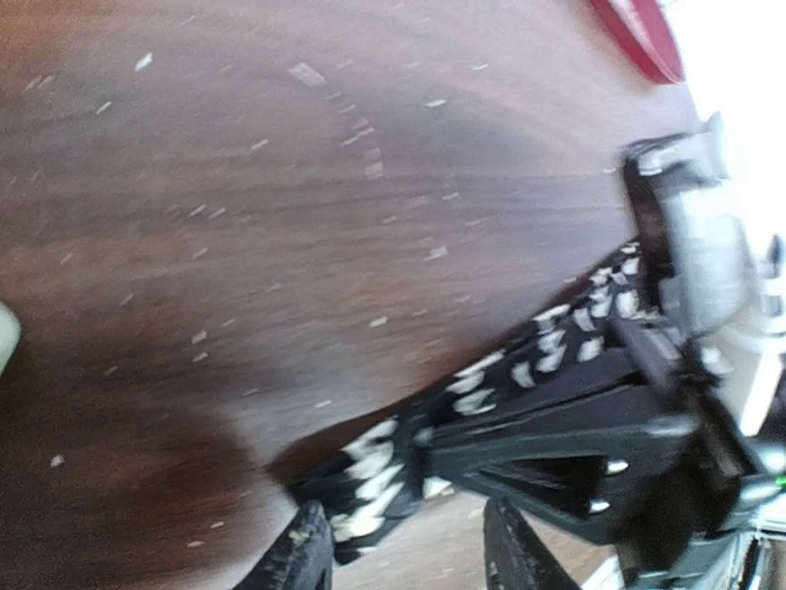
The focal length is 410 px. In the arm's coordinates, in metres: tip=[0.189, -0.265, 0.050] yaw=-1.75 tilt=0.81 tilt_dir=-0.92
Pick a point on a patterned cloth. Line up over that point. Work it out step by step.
Patterned cloth: pixel (377, 479)
Going straight down, the gripper lands at: (348, 484)
Gap right in the picture ≈ 0.011 m
Gap up in the picture ≈ 0.000 m
Picture right, in the arm's axes = (cos(yaw), sin(yaw)) = (cos(-1.75), sin(-1.75)) = (-0.178, -0.984)
Picture up, in the arm's axes = (-sin(yaw), cos(yaw)) = (0.984, -0.178)
Move = gap right · picture right + gap up · picture up = 0.011 · (-0.178, -0.984) + 0.000 · (0.984, -0.178) = (-0.002, -0.011) m
Goal = tip + move = (0.189, -0.265) + (-0.002, -0.011) = (0.187, -0.276) m
Distance to move = √((-0.002)² + (-0.011)²) = 0.011 m
Lined up before moving (within 0.02 m)? 0.011 < 0.02, so yes
